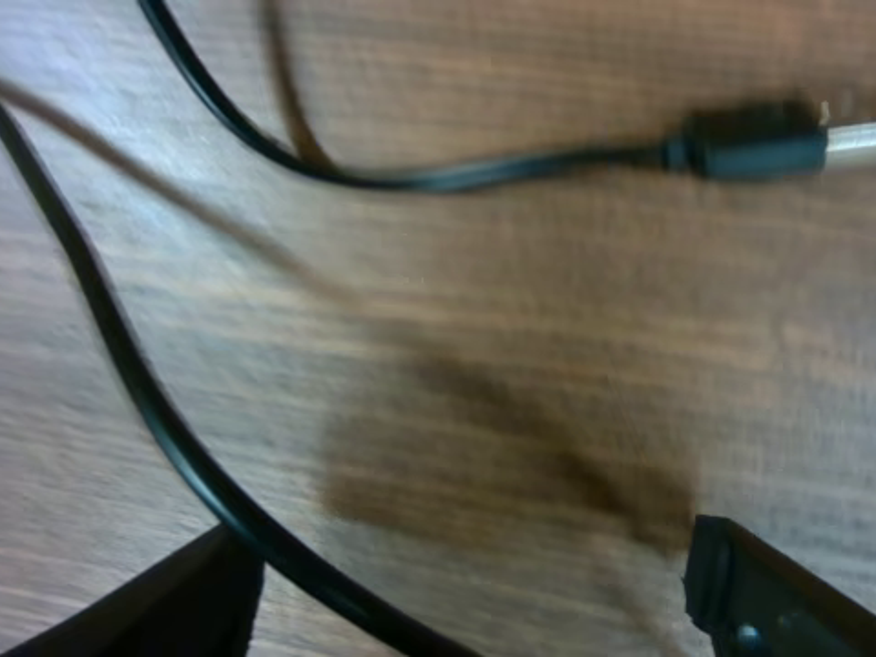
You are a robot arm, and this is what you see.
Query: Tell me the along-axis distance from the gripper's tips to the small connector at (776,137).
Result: 0.014 m along the approach axis.
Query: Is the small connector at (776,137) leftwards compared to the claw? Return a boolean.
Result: false
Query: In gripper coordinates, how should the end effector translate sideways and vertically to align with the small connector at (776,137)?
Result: Go 0.041 m right and 0.061 m up.
